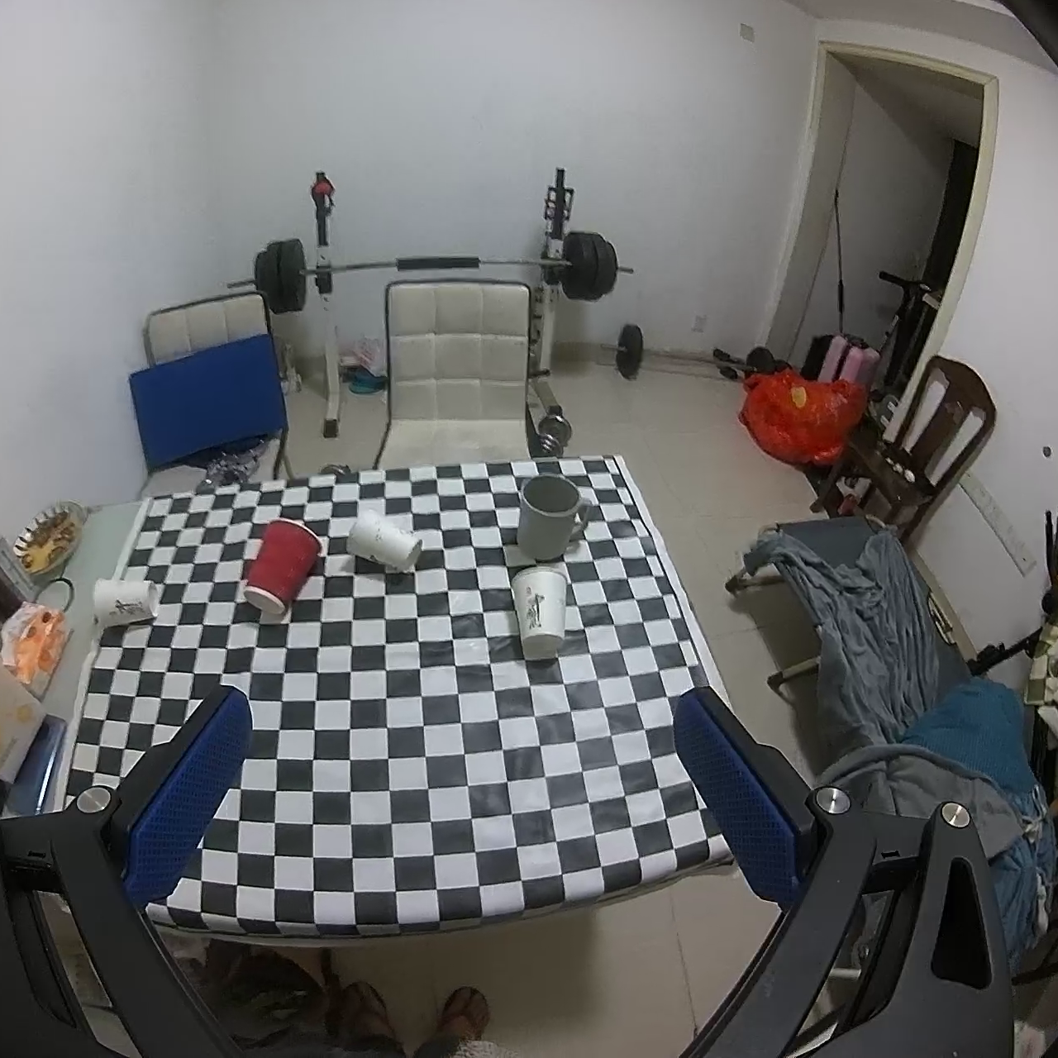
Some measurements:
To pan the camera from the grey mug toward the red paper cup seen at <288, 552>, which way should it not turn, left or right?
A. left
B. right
B
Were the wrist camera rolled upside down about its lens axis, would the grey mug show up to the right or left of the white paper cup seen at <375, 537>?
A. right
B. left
B
